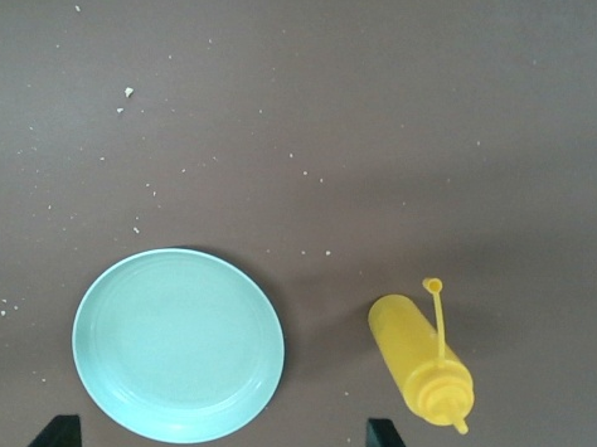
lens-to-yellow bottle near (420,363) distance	34.5 cm
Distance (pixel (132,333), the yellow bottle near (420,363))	26.9 cm
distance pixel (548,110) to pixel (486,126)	5.4 cm
